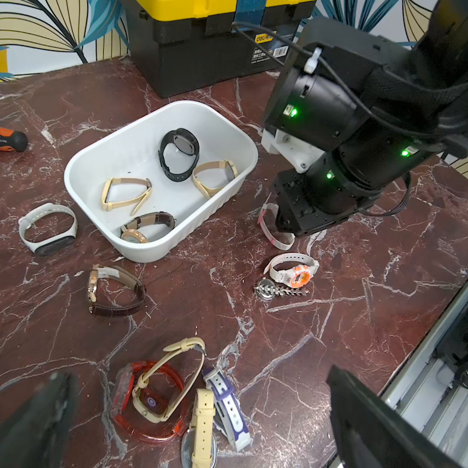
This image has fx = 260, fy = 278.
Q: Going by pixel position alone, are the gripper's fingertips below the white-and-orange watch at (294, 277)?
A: yes
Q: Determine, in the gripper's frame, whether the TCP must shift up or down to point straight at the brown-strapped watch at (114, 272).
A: down
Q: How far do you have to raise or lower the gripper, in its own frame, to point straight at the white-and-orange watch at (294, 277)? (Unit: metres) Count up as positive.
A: -0.109
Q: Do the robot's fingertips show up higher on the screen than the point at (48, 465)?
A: yes
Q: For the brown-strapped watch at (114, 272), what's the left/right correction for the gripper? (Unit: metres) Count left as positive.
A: 0.103
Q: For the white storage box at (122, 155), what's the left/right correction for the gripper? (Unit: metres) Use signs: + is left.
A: 0.116
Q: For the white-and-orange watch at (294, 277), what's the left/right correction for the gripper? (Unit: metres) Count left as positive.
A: -0.118
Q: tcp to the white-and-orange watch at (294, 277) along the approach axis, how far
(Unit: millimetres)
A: 211
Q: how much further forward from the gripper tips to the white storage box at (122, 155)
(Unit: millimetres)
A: 332
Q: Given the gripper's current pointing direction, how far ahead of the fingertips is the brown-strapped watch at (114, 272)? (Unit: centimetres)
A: 19.6
